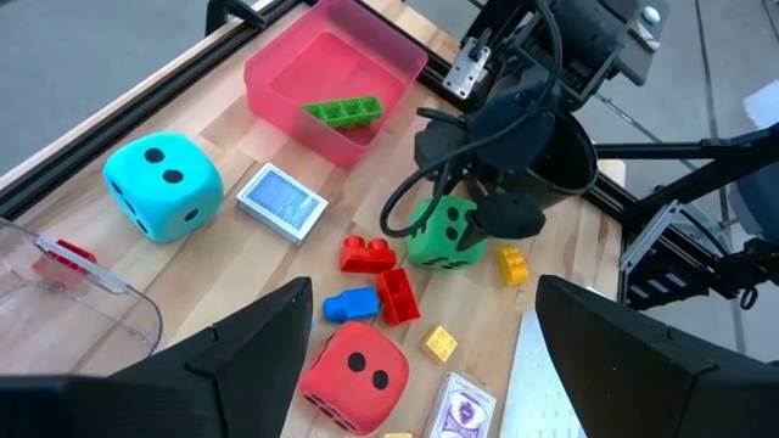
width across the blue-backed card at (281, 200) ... 91 millimetres
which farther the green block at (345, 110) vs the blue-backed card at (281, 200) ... the green block
